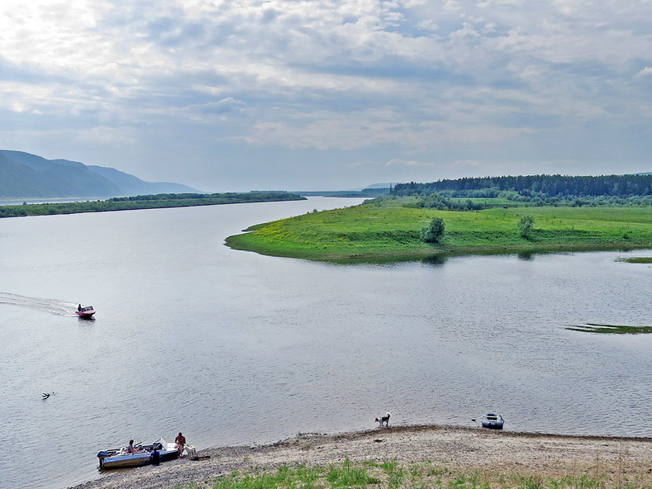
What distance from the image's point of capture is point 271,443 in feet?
87.7

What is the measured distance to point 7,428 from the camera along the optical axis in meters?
28.2

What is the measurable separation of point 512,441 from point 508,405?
17.7ft

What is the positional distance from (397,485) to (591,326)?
34.0 metres

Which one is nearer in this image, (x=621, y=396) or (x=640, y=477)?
(x=640, y=477)

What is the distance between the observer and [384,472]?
70.7 ft

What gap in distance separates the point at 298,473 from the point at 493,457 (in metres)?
8.31

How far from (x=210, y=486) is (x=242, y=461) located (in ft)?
10.5

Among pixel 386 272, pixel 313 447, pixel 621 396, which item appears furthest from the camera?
pixel 386 272

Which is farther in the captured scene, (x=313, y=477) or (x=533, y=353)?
(x=533, y=353)

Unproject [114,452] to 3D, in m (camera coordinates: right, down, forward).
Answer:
(-9.83, 9.65, 24.76)

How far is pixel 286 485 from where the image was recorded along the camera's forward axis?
66.1ft

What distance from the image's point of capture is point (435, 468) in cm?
2189

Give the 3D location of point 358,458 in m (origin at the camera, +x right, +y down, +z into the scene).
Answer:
(1.35, 9.22, 23.72)

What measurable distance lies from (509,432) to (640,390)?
34.9 feet

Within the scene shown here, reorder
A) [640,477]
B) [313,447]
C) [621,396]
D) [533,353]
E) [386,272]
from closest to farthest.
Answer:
[640,477] < [313,447] < [621,396] < [533,353] < [386,272]

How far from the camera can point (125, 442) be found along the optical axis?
27.1 meters

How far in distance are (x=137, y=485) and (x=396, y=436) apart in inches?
485

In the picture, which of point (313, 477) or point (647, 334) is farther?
point (647, 334)

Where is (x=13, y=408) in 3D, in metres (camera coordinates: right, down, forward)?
(-18.20, 9.56, 30.74)

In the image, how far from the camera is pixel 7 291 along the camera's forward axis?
63.7m

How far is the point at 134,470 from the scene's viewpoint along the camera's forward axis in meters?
24.2

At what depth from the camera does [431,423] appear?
29.3 metres
